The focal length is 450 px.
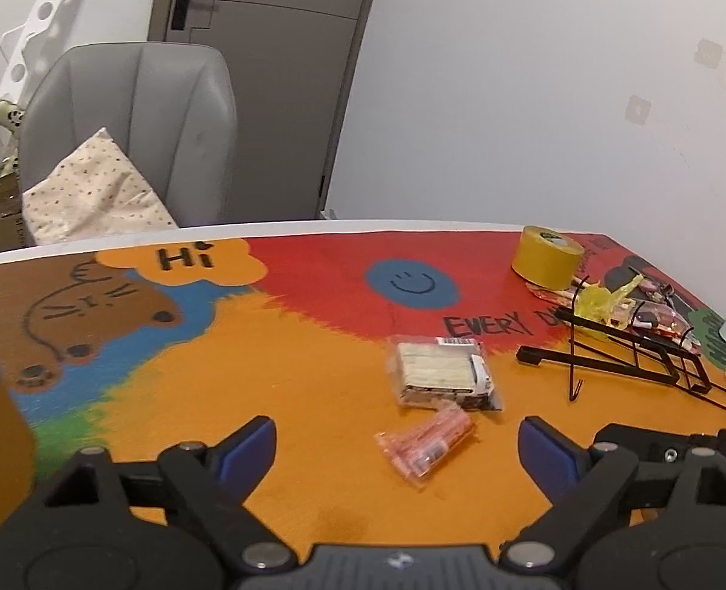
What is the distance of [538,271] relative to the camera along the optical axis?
498mm

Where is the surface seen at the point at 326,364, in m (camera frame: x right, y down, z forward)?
(-0.027, 0.050, 0.324)

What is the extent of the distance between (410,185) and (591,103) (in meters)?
0.738

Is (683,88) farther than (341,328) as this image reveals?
Yes

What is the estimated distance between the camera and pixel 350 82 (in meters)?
1.844

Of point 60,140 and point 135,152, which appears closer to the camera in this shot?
point 60,140

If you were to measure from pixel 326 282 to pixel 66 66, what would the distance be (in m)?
0.802

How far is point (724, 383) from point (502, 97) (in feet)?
3.016

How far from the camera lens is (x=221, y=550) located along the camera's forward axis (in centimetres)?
6.0

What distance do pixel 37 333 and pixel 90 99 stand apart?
0.717m

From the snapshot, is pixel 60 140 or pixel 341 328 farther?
pixel 60 140

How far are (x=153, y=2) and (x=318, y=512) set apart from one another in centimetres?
180.7

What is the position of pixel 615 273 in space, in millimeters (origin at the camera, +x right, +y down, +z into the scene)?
(384, -36, 613)

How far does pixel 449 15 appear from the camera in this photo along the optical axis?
122.4cm

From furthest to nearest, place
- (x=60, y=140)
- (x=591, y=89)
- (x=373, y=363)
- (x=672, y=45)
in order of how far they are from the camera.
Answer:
(x=591, y=89)
(x=60, y=140)
(x=672, y=45)
(x=373, y=363)

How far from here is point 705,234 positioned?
64.0 centimetres

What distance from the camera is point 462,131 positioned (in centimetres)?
123.3

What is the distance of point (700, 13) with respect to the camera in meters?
0.552

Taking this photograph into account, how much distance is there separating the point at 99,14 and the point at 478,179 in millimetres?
1500

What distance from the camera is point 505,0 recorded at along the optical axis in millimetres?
1005

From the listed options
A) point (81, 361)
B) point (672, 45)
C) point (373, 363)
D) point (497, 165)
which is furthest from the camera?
point (497, 165)

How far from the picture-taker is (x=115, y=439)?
0.750ft

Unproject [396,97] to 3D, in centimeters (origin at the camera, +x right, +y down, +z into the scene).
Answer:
(11.1, -72.0, 153.5)
